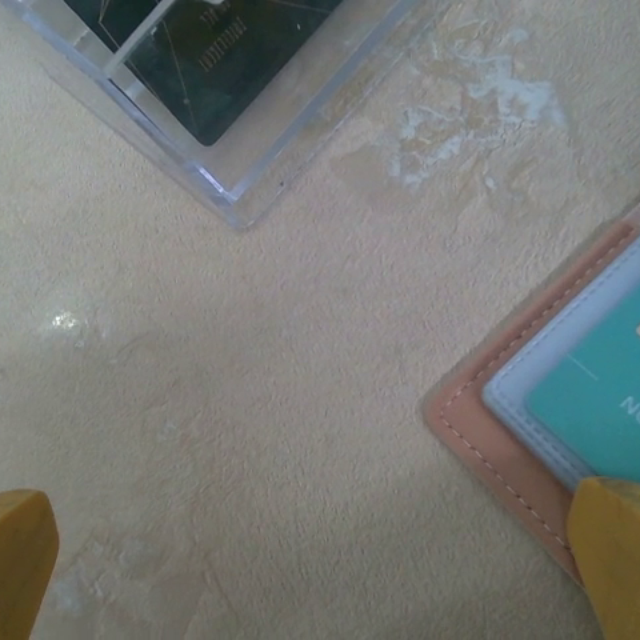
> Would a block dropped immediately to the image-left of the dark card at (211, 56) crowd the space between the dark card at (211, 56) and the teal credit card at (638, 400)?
No.
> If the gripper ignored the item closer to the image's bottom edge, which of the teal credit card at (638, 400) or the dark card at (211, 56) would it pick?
The dark card.
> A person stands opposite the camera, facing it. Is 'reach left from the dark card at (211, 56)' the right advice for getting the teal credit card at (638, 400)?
Yes.
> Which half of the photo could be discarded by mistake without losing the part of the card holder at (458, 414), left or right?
Left.
